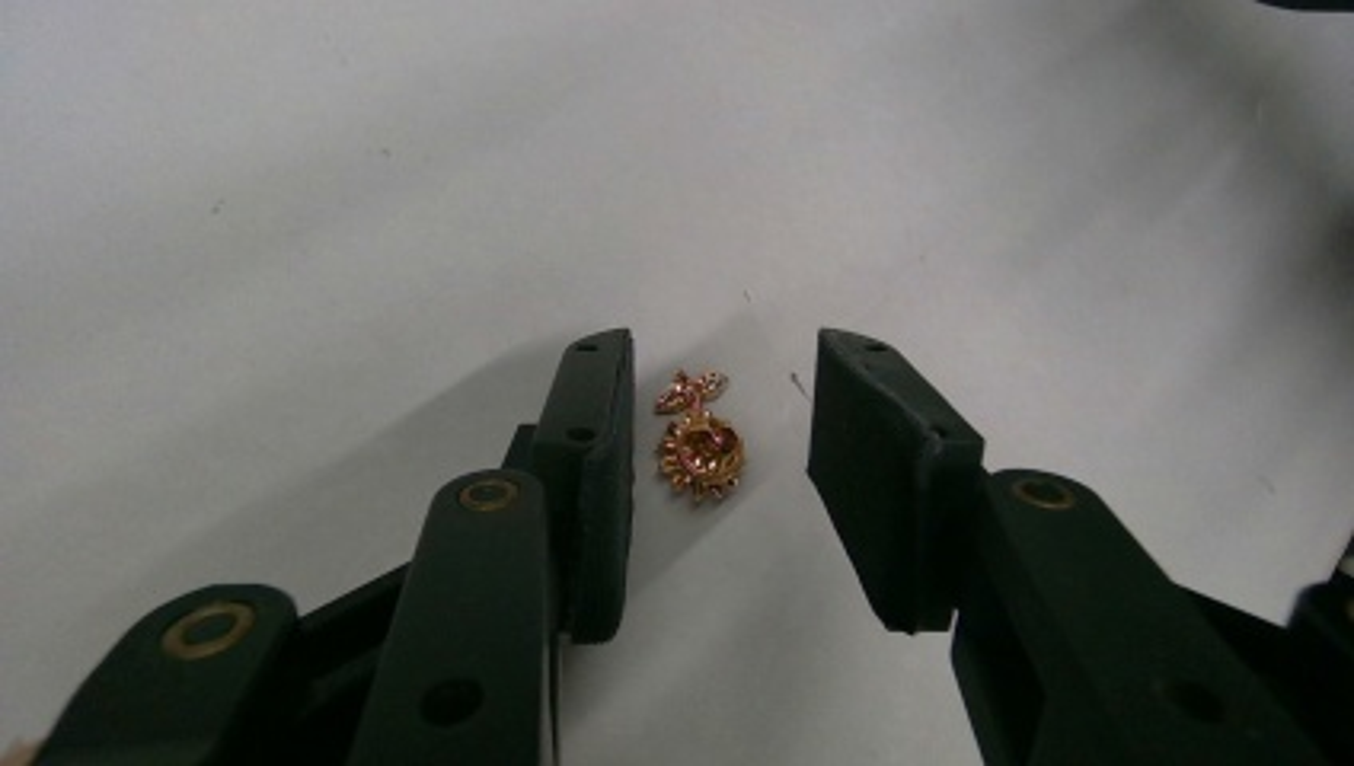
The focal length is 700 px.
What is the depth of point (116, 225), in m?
0.093
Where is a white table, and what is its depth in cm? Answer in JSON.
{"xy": [320, 193], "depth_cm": 10.3}
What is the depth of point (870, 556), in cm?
8.3
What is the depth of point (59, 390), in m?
0.087
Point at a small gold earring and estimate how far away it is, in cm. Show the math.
Pixel: (697, 438)
Edge pixels: (700, 375), (700, 499)
Apparent span = 499 - 375 = 124 px
Physical span ≈ 2.1 cm
Distance from the camera = focal length * physical span / apparent span = 700 * 2.1 / 124 = 11.9 cm
